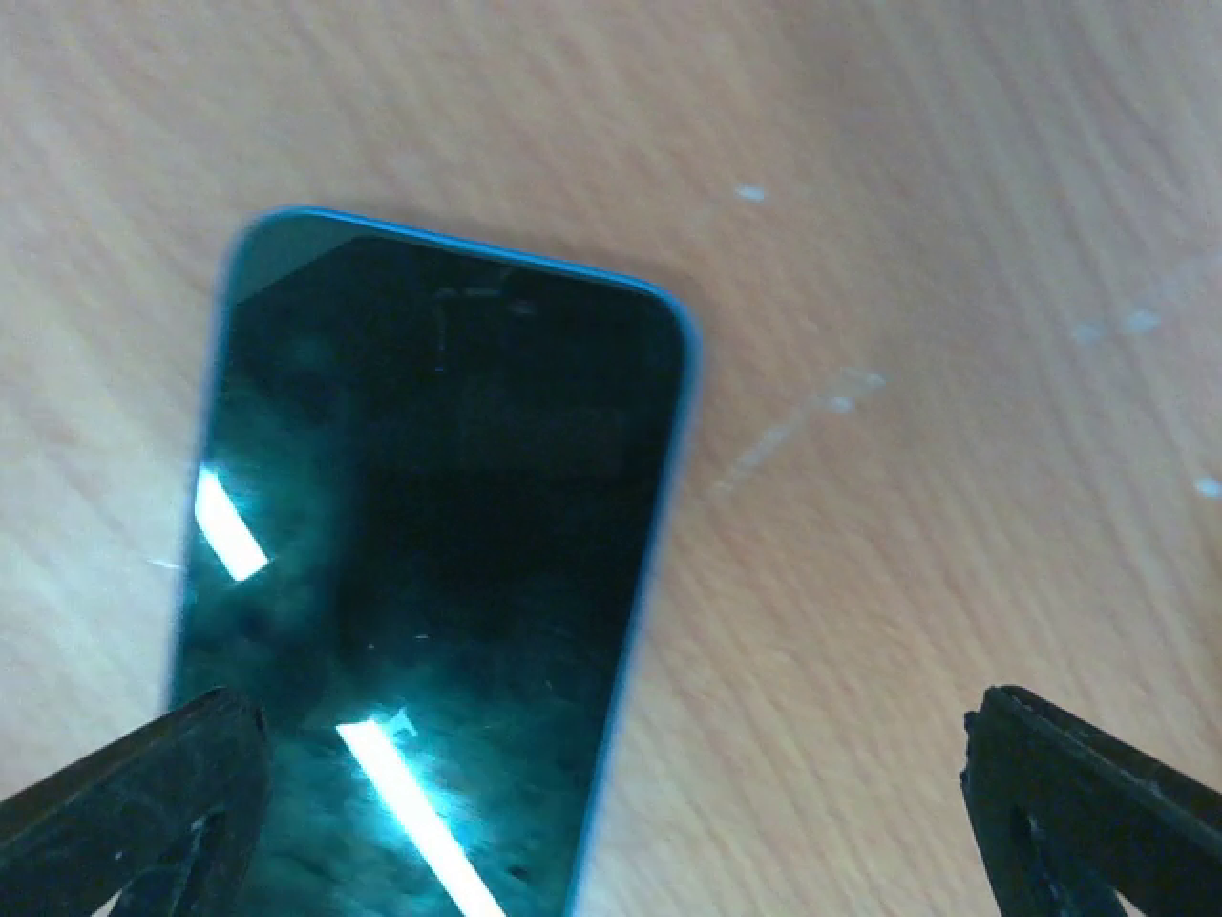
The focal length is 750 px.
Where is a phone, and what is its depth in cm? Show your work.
Position in the image: (447, 419)
Edges: (188, 541), (632, 637)
Apparent span = sqrt((632 - 188)^2 + (637 - 541)^2) = 454 px
True span ≈ 7.5 cm
Distance = focal length * true span / apparent span = 750 * 7.5 / 454 = 12.4 cm
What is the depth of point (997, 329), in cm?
13.2
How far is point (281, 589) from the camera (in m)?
0.123
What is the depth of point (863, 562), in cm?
13.5
